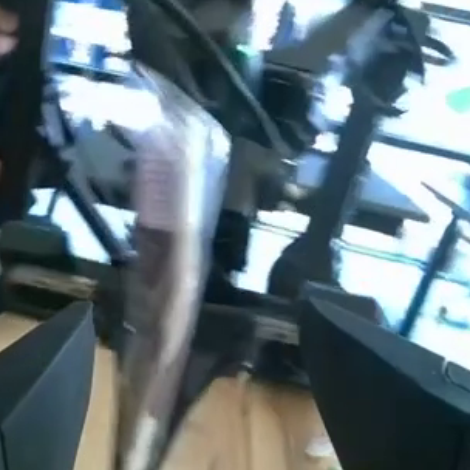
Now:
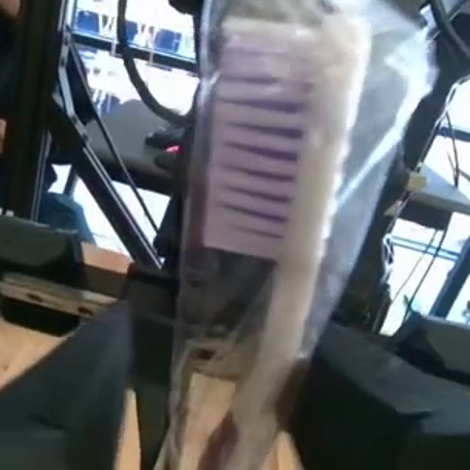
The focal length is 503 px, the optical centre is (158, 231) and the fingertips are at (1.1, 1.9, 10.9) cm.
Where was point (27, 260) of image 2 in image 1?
[34, 250]
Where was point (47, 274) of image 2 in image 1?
[47, 263]
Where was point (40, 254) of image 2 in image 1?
[44, 245]
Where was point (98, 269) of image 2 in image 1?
[85, 260]
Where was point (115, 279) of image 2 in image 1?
[98, 266]
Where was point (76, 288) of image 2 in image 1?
[69, 274]
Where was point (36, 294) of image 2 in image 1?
[39, 279]
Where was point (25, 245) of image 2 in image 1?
[32, 238]
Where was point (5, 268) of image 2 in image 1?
[15, 259]
